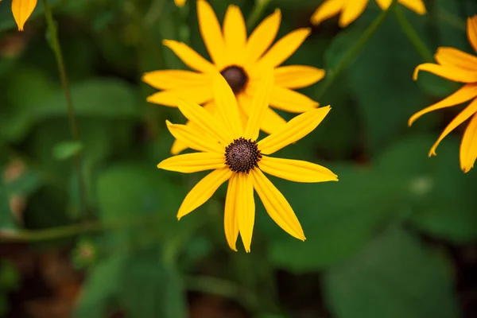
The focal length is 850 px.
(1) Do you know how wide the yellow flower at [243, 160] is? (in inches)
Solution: Somewhere near 2.7 in.
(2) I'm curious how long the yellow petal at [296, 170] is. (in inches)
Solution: Best guess, 1.2 in.
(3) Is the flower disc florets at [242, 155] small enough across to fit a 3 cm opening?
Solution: Yes.
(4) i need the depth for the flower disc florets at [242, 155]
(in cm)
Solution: Somewhere near 33.1 cm.
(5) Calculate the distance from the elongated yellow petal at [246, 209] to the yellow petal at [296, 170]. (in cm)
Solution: Roughly 2.4 cm in a straight line.
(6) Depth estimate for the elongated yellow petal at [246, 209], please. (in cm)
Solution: Around 32.7 cm.
